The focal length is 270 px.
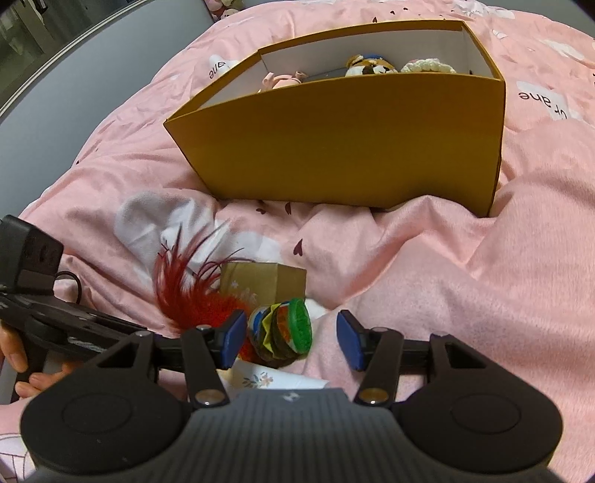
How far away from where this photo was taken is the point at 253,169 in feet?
0.827

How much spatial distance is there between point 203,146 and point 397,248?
200 millimetres

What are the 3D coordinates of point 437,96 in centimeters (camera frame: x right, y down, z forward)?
(8.3, -8.9, 12.7)

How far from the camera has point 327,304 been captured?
0.203 m

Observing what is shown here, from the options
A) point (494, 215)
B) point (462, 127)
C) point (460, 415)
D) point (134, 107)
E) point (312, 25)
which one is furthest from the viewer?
point (134, 107)

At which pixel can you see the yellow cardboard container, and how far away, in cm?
(334, 148), 19.4 cm

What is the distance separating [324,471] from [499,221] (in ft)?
0.521

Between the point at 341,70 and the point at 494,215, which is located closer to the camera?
the point at 494,215

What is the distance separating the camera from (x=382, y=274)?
0.623 ft

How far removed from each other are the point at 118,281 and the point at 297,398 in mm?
279

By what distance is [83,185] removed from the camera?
26.6 cm

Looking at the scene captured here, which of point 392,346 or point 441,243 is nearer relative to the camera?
point 392,346

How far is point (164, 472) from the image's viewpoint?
0.032 metres

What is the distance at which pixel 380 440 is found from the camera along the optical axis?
0.138ft

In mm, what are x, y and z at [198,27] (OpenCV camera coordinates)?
(-703, -1661, 1491)

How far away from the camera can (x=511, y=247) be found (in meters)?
0.111

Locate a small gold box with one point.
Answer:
(264,277)

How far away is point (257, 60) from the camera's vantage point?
0.340 m

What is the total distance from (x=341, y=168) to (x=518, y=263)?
0.477ft
